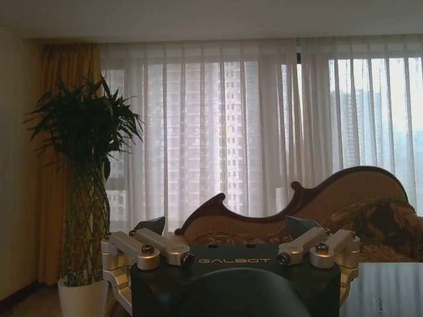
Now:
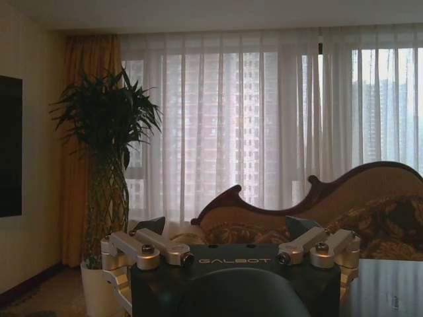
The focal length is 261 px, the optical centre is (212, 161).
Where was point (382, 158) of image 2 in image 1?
[361, 163]
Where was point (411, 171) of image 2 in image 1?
[389, 175]
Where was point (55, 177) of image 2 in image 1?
[31, 191]
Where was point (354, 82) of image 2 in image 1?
[332, 90]
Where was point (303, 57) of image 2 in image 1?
[283, 66]
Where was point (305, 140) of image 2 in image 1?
[287, 148]
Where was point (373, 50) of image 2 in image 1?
[348, 60]
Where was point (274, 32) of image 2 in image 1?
[254, 43]
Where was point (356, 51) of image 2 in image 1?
[332, 61]
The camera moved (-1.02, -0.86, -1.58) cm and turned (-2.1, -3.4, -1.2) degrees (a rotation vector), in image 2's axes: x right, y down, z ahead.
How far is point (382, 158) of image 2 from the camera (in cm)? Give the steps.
In image 1: (361, 163)
Lens distortion: small
Without the rotation = (361, 163) rotated by (2.1, 3.4, 1.2) degrees = (382, 157)
Shift in y = 157 − 158 = -1 px, too small to triangulate
Depth by eye ≈ 243.9 cm
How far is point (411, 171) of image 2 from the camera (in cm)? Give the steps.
In image 1: (389, 175)
Lens distortion: small
Without the rotation = (389, 175) rotated by (2.1, 3.4, 1.2) degrees = (412, 170)
Shift in x = 412 − 411 = 1 px, too small to triangulate
Depth by eye ≈ 181.9 cm
